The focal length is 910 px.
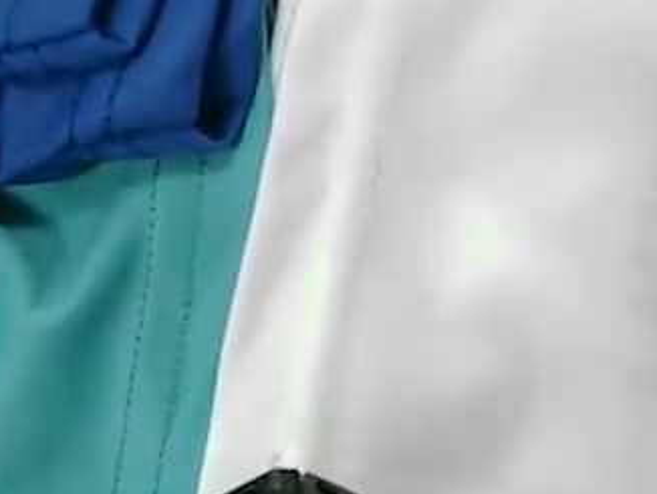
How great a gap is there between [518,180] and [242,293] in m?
0.05

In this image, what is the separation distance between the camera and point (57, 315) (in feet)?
0.48

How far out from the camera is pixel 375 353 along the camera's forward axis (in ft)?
0.52

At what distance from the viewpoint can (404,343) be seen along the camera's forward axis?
6.18 inches

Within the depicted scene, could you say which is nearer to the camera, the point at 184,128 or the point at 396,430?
the point at 184,128

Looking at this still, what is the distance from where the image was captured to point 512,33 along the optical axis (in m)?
0.16

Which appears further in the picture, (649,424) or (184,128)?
(649,424)

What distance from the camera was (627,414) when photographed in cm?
16.0

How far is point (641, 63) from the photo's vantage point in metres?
0.16

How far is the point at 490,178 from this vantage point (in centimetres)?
15.8

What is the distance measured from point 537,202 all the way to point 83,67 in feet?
0.25

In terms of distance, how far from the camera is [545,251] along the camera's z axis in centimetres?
15.9

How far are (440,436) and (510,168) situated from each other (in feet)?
0.16

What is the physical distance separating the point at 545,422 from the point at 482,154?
0.05 metres

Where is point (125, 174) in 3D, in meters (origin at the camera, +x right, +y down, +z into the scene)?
(-0.032, -0.011, 0.148)

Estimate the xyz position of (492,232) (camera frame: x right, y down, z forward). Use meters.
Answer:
(0.028, -0.002, 0.158)

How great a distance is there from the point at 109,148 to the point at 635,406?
0.10 metres

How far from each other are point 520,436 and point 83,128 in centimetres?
8.9

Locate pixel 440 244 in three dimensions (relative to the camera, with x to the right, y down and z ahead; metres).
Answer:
(0.019, 0.000, 0.158)

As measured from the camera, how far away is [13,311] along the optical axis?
0.14m
